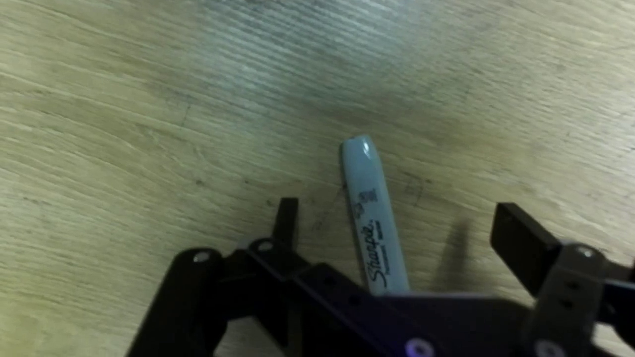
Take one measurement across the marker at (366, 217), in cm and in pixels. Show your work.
True size ≈ 2.0 cm
Edge pixels: (352, 221), (392, 212)
Size in pixels = √((392 - 352)² + (221 - 212)²) = 41 px
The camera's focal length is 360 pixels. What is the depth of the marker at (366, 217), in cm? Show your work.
Distance = focal length · true size / size in pixels = 360 · 2.0 / 41 = 17.6 cm
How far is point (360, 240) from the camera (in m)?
0.18
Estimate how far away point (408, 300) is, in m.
0.10
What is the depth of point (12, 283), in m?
0.18
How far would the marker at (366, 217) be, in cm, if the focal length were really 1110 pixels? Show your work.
Distance = focal length · true size / size in pixels = 1110 · 2.0 / 41 = 54.1 cm
